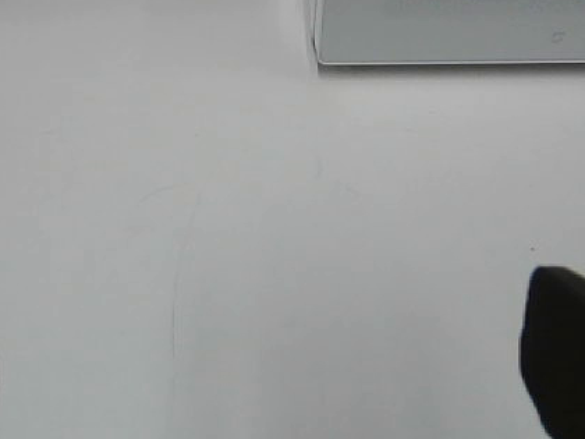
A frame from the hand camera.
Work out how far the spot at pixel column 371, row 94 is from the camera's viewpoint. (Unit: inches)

20.9 in

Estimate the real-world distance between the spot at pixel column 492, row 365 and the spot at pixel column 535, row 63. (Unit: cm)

27.1 cm

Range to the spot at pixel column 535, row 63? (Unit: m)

0.556 m

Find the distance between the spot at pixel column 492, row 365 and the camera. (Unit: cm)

40.1 cm

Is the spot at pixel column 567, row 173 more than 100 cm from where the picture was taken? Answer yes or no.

No

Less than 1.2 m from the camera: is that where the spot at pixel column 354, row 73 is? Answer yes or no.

Yes

